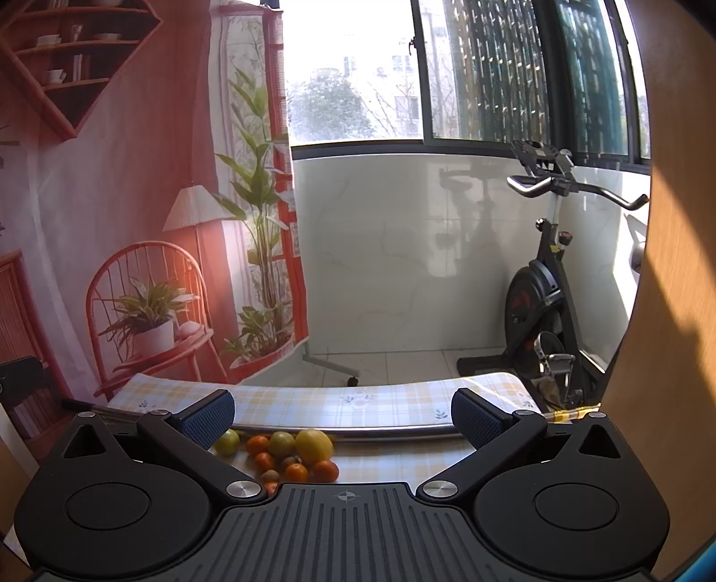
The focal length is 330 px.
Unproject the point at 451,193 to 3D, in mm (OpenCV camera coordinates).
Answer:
(488, -541, 1383)

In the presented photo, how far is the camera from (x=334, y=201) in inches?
56.30

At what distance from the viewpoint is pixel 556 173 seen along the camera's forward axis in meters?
0.999

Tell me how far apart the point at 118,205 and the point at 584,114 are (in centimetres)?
193.4

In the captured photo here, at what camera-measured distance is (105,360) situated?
2.455 ft

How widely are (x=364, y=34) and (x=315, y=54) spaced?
263mm

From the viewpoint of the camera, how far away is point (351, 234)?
148.5cm

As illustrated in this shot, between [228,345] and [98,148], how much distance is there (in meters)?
0.791

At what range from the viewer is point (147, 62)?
24.58 inches

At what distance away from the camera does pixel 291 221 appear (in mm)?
1305

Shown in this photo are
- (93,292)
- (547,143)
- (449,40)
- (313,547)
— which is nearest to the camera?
(313,547)

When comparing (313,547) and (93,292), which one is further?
(93,292)

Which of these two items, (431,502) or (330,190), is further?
(330,190)

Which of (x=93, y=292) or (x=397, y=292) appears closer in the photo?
(x=93, y=292)

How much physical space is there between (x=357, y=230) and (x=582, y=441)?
1.470 meters

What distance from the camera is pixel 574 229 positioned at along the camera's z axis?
3.822 feet

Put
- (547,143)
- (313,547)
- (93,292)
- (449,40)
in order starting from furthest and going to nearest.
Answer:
1. (547,143)
2. (449,40)
3. (93,292)
4. (313,547)

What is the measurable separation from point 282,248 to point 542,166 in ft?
3.503

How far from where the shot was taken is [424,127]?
137.1cm

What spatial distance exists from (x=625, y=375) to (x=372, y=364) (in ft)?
4.390

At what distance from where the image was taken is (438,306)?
5.272ft

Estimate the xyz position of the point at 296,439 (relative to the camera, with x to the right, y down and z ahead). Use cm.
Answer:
(-7.3, 19.5, 49.1)

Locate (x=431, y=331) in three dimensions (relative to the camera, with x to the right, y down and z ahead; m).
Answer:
(0.447, 0.091, 1.658)
